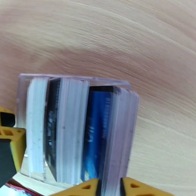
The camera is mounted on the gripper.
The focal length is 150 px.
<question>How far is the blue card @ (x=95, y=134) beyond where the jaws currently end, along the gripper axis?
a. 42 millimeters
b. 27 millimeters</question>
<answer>b</answer>
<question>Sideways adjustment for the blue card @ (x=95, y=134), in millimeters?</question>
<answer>left by 12 millimeters</answer>
